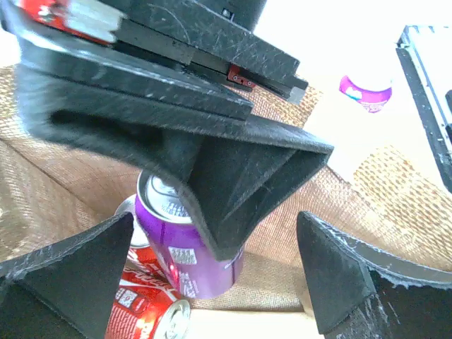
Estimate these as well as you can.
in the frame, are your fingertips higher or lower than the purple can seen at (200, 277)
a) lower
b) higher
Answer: b)
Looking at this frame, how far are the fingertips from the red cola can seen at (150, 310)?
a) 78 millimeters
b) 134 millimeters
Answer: b)
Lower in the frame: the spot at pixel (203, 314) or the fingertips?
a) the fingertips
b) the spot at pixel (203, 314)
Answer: b)
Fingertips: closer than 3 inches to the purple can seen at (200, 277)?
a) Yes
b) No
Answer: a)
